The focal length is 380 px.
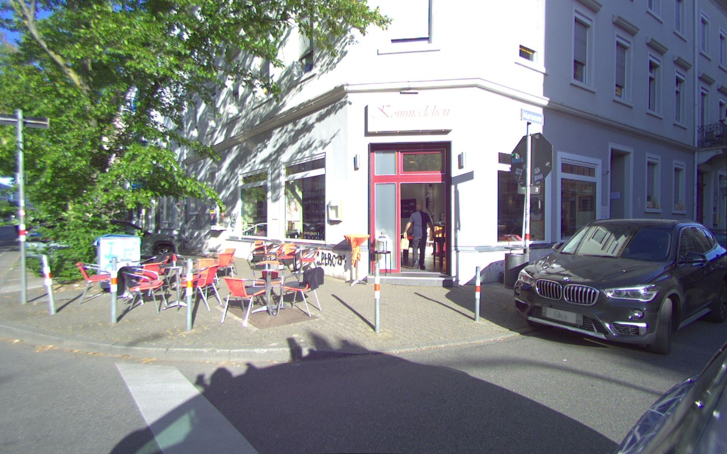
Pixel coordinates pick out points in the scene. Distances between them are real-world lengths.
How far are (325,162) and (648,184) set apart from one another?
1209cm

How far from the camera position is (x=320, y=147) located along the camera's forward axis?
1001 cm

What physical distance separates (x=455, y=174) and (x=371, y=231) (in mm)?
2382

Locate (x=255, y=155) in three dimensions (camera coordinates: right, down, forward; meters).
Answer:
(-3.61, -2.27, 13.21)

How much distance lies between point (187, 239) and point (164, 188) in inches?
428

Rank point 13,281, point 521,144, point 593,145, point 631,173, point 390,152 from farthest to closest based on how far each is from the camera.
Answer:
point 631,173, point 593,145, point 13,281, point 390,152, point 521,144

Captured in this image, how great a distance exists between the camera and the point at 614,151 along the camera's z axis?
13394 mm

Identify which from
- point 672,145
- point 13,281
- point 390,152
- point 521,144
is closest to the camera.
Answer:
point 521,144

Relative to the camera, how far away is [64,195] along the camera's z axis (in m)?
8.70

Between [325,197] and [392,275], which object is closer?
[392,275]

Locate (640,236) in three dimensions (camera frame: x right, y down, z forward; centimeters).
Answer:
(523, 25, 697)

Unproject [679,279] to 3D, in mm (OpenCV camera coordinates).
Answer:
(3914, 671, 4590)

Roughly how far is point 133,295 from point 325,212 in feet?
15.1

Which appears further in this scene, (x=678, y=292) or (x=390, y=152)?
(x=390, y=152)

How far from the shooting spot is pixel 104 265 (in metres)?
7.75

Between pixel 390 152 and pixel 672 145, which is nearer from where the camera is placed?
pixel 390 152

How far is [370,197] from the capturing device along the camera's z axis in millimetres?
9044

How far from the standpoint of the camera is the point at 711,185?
1788 centimetres

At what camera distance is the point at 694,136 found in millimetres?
16158

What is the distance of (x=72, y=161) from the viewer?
8.06m

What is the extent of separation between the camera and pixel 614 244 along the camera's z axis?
6545mm

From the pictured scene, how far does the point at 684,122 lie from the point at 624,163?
4750 mm

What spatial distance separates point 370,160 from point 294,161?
119 inches
